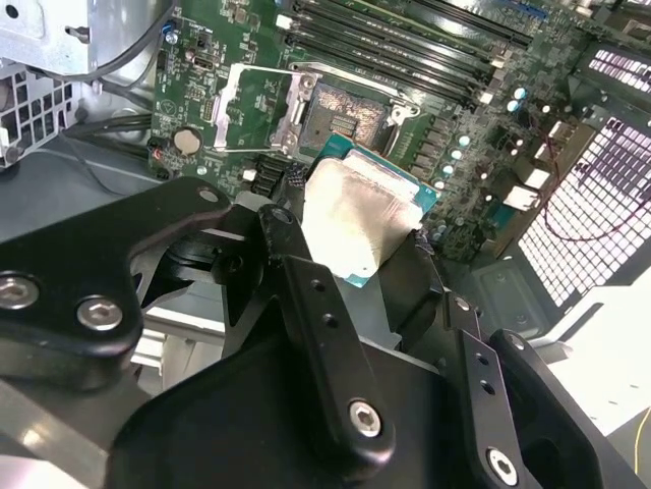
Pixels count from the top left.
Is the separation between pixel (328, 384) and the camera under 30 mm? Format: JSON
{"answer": false}
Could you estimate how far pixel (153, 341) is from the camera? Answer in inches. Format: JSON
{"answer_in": 19.1}
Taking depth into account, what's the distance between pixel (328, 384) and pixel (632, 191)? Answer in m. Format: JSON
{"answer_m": 0.259}
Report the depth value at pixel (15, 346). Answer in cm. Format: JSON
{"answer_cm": 5.4}
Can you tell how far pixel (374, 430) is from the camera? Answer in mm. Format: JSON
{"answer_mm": 60}
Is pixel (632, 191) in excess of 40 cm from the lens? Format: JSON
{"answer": false}
